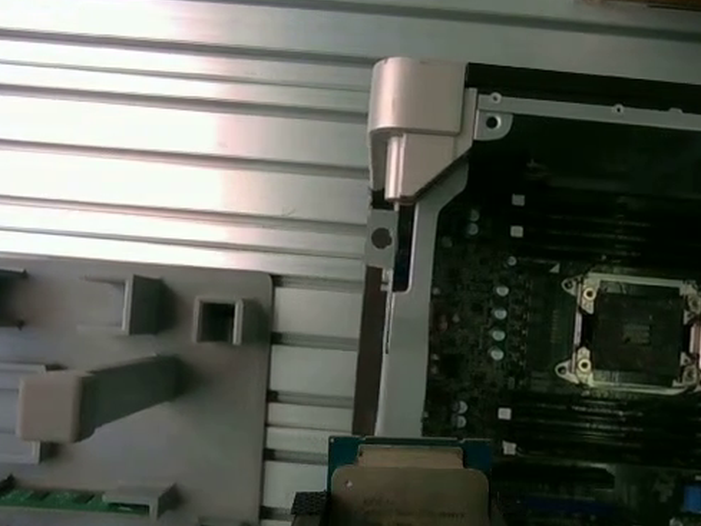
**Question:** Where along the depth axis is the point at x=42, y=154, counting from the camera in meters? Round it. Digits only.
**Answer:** 0.41

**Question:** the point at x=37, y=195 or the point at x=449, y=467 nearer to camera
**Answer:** point at x=449, y=467

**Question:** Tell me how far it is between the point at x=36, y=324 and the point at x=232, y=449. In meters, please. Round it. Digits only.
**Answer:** 0.16

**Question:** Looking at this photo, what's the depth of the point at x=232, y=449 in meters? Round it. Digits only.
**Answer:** 0.38

